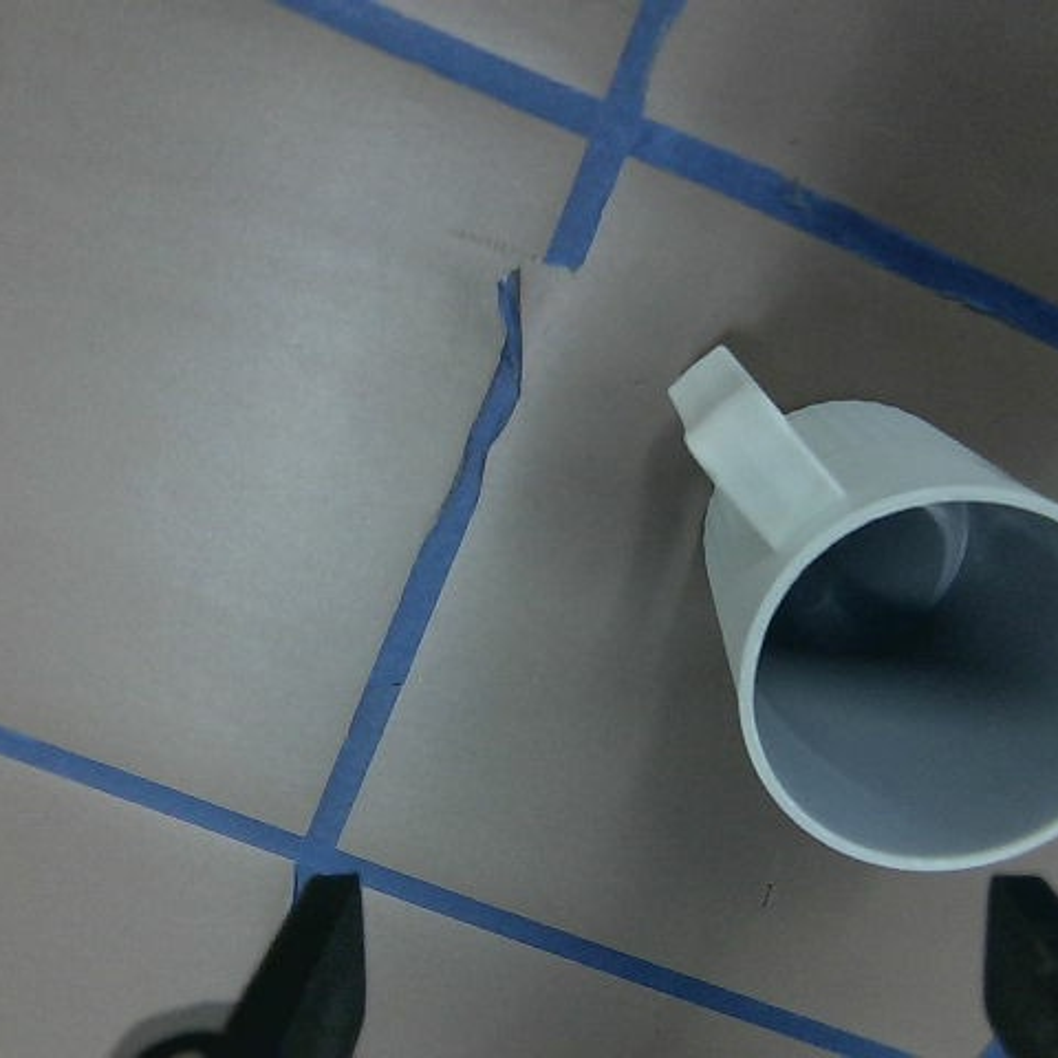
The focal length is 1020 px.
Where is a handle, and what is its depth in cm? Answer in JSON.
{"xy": [741, 439], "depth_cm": 20.2}
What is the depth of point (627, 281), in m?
0.270
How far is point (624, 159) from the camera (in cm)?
26.1
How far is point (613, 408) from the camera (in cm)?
28.1
